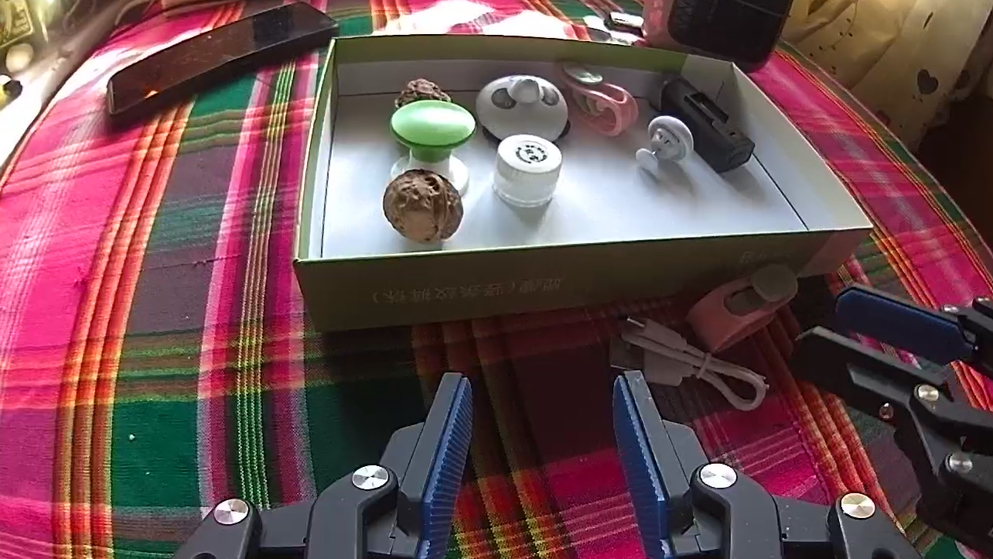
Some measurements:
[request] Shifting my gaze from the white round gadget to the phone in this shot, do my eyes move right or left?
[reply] left
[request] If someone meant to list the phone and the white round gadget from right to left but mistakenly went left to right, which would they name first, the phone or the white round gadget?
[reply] the phone
